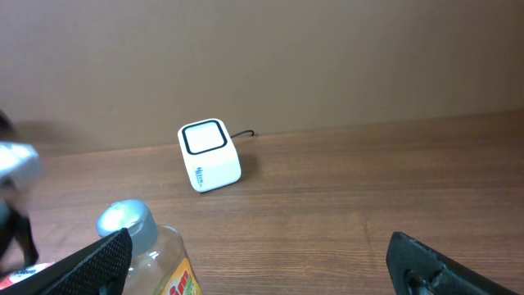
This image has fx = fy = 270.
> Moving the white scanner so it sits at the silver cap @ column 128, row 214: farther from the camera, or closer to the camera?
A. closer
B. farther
A.
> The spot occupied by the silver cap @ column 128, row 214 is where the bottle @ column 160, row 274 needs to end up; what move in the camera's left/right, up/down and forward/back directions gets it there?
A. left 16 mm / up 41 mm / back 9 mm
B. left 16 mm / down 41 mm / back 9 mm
A.
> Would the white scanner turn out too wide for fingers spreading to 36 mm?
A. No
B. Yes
B.
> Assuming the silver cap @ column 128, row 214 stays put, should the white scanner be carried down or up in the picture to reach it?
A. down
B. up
A.
